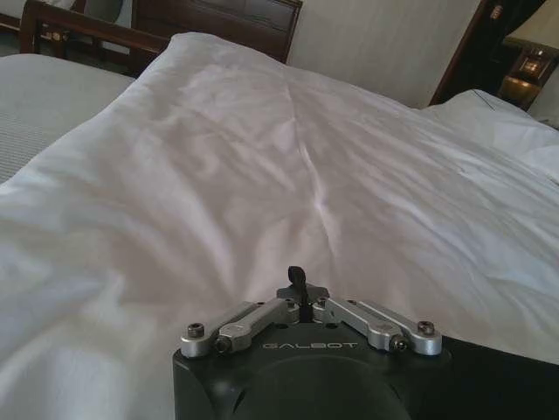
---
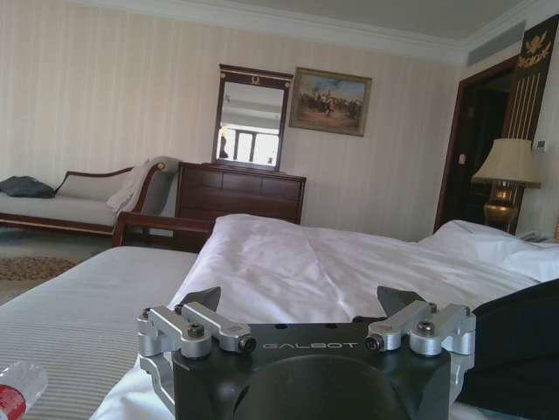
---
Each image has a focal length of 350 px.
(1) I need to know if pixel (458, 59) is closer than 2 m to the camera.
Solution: nope
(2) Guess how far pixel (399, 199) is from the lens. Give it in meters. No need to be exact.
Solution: 3.78 m
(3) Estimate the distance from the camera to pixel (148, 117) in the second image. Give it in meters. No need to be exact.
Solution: 3.49 m
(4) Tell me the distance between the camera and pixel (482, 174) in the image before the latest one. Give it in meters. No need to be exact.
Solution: 0.70 m
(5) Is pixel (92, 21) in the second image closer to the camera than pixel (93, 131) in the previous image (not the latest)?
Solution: nope
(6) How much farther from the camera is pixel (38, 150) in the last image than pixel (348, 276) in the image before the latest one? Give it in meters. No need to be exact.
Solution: 3.13 m
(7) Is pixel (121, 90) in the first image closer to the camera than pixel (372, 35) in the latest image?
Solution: yep
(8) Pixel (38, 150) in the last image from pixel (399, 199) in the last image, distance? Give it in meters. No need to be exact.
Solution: 3.78 m
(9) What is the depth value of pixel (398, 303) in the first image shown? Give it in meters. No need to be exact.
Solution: 0.29 m
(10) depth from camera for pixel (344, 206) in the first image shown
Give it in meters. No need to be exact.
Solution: 0.39 m
